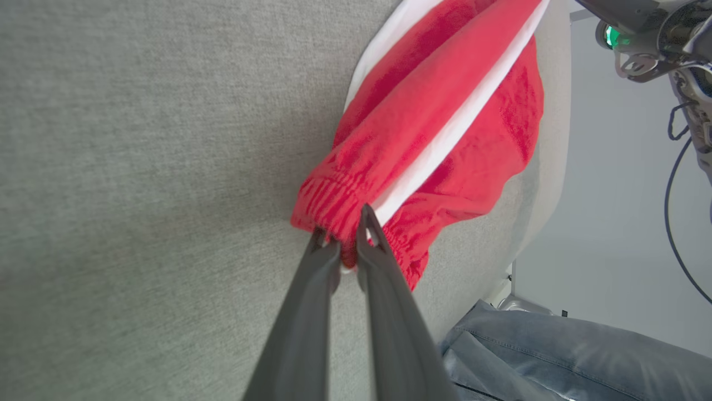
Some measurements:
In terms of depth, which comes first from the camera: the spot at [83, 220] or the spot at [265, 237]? the spot at [83, 220]
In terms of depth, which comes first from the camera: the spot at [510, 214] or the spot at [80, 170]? the spot at [80, 170]
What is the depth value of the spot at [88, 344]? 4.0 inches
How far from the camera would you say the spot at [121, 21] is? 3.8 inches
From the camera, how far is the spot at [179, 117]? 4.4 inches
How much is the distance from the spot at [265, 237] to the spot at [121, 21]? 4.2 inches
